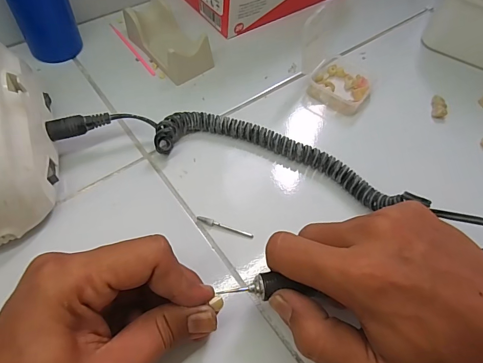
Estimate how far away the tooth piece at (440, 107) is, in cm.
35.7
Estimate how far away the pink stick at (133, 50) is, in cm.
37.6
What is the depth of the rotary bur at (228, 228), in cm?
26.9
